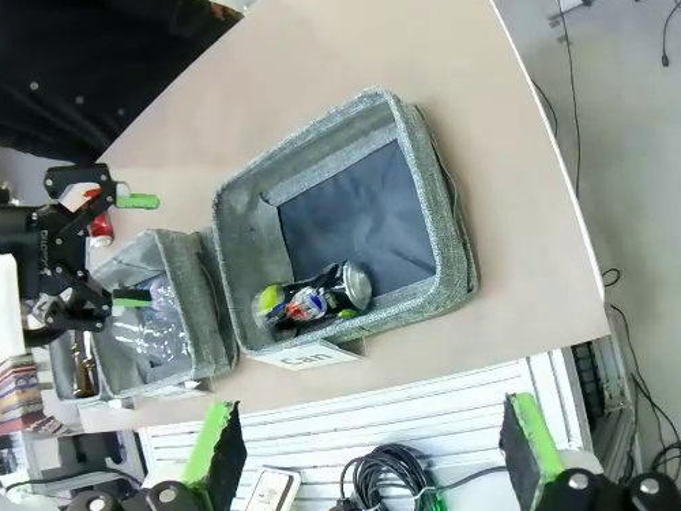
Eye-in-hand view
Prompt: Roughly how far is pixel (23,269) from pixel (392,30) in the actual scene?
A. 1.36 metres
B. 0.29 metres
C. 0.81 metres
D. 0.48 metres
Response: D. 0.48 metres

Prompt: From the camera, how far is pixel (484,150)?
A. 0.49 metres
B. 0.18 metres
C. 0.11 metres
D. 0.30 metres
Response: A. 0.49 metres

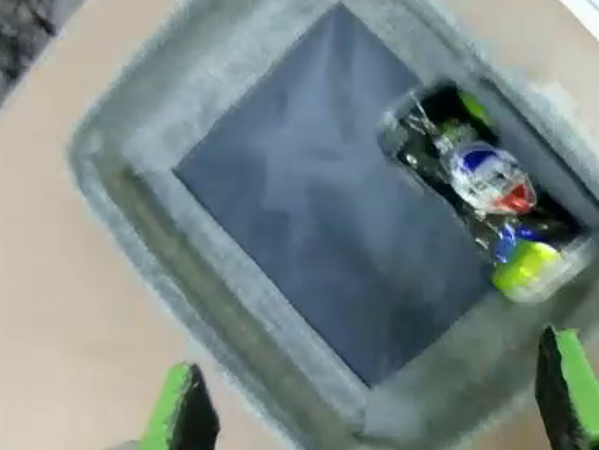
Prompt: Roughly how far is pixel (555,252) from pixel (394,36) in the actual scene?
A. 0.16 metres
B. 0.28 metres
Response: A. 0.16 metres

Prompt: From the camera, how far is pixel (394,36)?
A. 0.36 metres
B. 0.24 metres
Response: A. 0.36 metres

